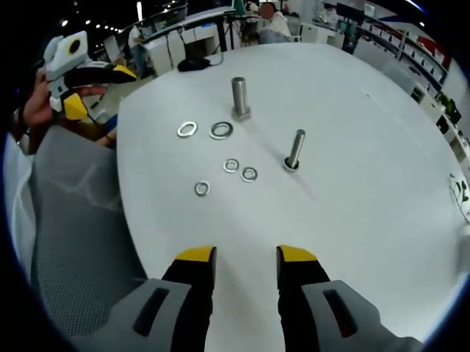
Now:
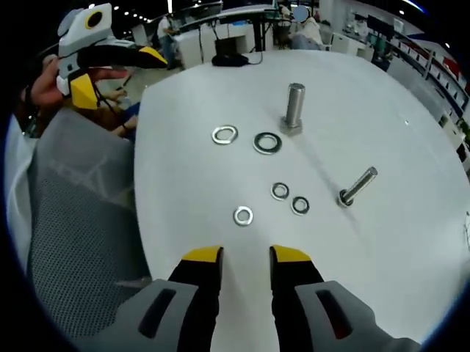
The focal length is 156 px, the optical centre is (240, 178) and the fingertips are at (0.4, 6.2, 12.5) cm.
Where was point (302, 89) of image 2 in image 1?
[243, 81]
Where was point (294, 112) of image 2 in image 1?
[240, 101]
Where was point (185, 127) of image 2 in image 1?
[156, 129]
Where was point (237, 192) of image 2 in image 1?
[197, 172]
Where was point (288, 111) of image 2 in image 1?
[236, 101]
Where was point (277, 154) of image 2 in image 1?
[229, 137]
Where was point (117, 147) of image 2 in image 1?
[103, 155]
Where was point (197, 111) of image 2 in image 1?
[165, 114]
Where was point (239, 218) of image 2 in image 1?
[199, 190]
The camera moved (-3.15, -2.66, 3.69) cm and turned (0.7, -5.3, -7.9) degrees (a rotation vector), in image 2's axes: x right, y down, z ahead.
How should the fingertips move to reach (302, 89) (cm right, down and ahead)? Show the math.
Match in image 1: (243, 81)
Lens distortion: too large to triangulate
Depth ≈ 13.8 cm
Right of the camera ≈ 6.7 cm
Down from the camera ≈ -9.6 cm
From the fingertips = (right, down, depth) - fingertips = (6.7, -9.6, 13.8) - (0.4, 6.2, 12.5) = (6.3, -15.8, 1.3) cm
If I closed now, would that point be between the fingertips? no
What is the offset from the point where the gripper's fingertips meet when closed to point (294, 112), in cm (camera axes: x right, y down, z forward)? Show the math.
Match in image 1: (240, 101)
Lens distortion: too large to triangulate
Depth ≈ 16.6 cm
Right of the camera ≈ 6.4 cm
Down from the camera ≈ -7.9 cm
From the fingertips = (right, down, depth) - fingertips = (6.4, -7.9, 16.6) - (0.4, 6.2, 12.5) = (6.0, -14.1, 4.1) cm
If I closed now, would that point be between the fingertips? no
